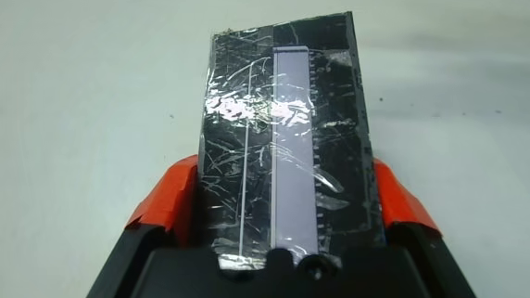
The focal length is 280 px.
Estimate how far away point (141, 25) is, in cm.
23.8
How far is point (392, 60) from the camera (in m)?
0.208
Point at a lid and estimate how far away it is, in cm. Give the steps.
Pixel: (288, 162)
Opposite edges: (199, 156), (367, 131)
Size in pixels = √((367 - 199)² + (156 - 131)²) = 170 px
Actual size ≈ 6.6 cm
Distance = focal length · actual size / size in pixels = 280 · 6.6 / 170 = 10.9 cm
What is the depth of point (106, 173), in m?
0.154
